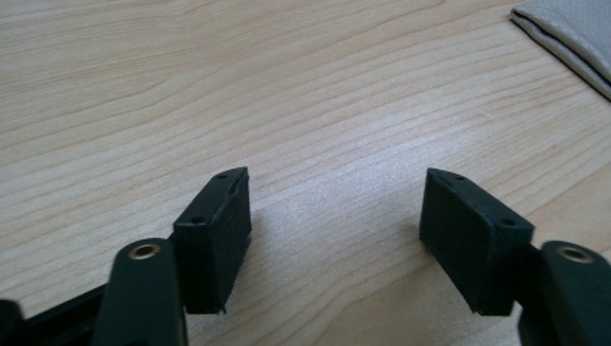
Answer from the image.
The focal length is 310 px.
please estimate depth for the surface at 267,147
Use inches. I'd say 4.9 in.
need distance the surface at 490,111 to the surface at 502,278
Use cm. I get 9.3 cm.
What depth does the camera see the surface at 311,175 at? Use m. 0.118 m, roughly.
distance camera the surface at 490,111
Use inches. Somewhere near 5.3 in.
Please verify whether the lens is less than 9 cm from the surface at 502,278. yes
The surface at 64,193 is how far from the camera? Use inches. It's roughly 4.5 in from the lens.
